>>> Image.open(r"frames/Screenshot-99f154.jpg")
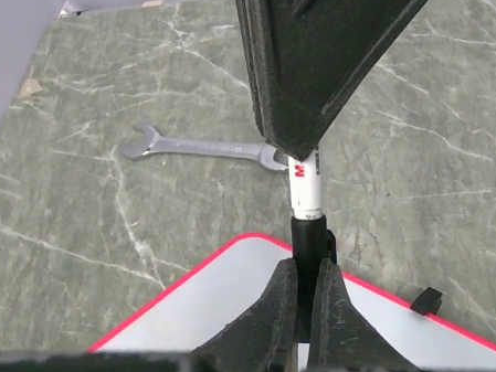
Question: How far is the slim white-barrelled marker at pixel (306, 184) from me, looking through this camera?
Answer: 13.7 cm

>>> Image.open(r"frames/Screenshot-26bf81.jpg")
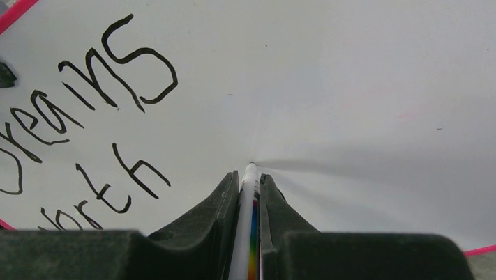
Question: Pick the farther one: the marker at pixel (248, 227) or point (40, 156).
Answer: Point (40, 156)

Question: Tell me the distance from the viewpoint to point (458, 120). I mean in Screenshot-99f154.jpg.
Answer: 45.5 cm

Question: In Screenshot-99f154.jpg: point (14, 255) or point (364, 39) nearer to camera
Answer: Point (364, 39)

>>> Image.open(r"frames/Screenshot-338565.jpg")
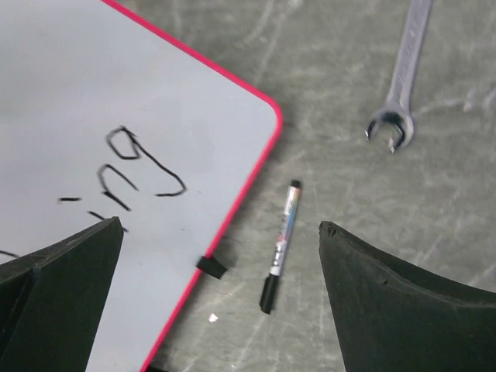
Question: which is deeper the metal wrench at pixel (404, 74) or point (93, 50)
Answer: The metal wrench at pixel (404, 74)

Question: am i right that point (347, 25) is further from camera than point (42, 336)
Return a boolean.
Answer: True

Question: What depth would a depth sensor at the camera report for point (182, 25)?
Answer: 39.9 cm

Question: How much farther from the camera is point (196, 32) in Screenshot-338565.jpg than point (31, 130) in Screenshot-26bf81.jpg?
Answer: 17.1 cm

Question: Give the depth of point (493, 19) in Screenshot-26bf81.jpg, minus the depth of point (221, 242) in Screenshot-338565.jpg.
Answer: -23.5 cm

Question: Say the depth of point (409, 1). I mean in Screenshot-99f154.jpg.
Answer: 11.9 cm

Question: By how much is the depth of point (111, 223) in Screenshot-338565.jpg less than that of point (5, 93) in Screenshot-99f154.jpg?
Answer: 59.2 cm

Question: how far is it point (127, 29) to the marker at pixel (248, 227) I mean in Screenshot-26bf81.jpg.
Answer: 13.5 cm

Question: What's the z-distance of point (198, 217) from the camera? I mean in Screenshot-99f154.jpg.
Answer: 51.5 cm

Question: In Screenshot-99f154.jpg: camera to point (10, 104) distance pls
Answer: 72.8 cm

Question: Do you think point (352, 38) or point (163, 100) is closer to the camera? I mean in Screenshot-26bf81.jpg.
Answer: Point (352, 38)

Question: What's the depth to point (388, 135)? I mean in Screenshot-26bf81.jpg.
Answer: 18.1 cm

